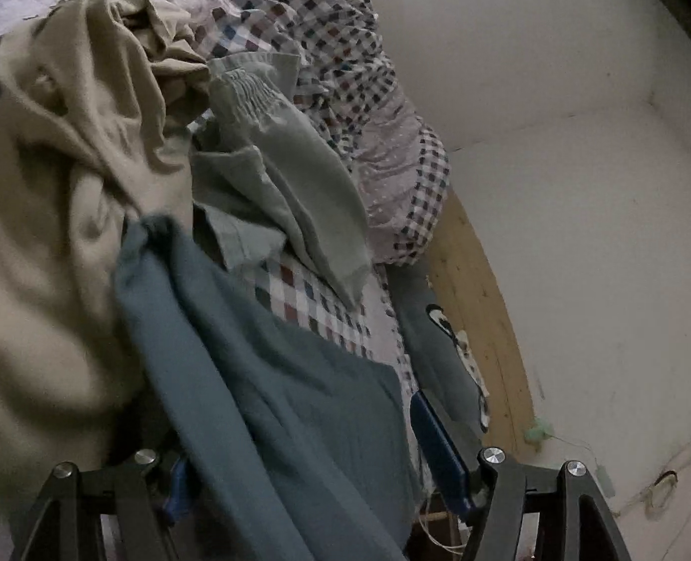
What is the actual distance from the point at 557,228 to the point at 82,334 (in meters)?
1.592

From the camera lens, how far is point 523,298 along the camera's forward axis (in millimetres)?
1166

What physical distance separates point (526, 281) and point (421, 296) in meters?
0.556

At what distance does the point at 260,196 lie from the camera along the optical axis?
252 millimetres

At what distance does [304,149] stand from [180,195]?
0.158 metres

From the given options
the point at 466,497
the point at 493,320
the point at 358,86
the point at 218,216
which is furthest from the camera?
the point at 493,320

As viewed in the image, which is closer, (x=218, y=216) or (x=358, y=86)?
(x=218, y=216)

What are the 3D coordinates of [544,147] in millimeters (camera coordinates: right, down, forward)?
(1108, -759, 1333)

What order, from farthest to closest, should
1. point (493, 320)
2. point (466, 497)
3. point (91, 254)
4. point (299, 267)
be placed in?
point (493, 320) > point (299, 267) > point (91, 254) > point (466, 497)

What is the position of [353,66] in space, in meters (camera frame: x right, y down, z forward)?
(0.033, -0.549, 0.649)

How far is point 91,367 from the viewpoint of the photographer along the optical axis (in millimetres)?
90

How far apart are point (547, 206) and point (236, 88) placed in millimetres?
1507

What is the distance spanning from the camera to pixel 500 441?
0.962 meters

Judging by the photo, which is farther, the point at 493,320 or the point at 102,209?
the point at 493,320

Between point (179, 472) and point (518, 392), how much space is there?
125.6 centimetres

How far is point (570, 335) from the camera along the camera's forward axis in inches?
40.62

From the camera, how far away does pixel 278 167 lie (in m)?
0.284

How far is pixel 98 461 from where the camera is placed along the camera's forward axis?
0.258 feet

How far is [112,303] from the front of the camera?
0.343 feet

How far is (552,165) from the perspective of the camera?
4.227 ft

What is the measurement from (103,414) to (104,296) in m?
0.051

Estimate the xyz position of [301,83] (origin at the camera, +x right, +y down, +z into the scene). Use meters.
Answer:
(-0.077, -0.403, 0.529)

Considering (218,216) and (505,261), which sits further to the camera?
(505,261)
